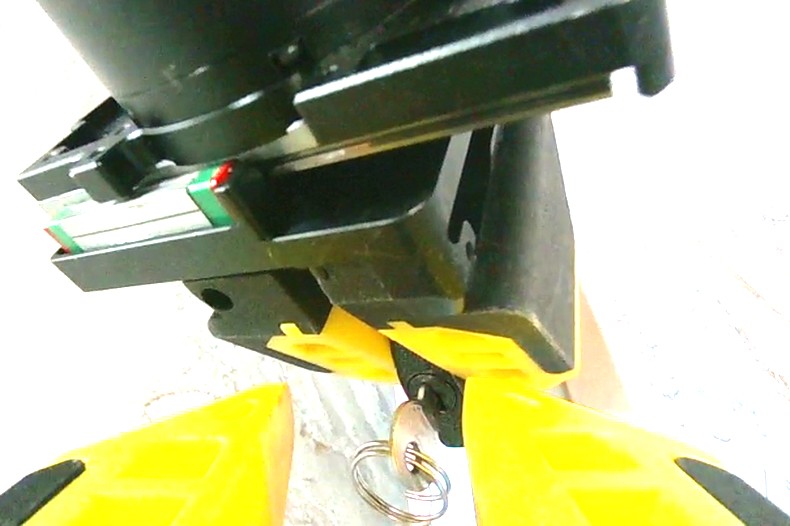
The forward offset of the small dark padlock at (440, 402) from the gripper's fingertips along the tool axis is 0.012m.
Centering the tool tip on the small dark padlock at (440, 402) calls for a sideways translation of 0.013m right.
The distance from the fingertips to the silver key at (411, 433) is 0.014m.
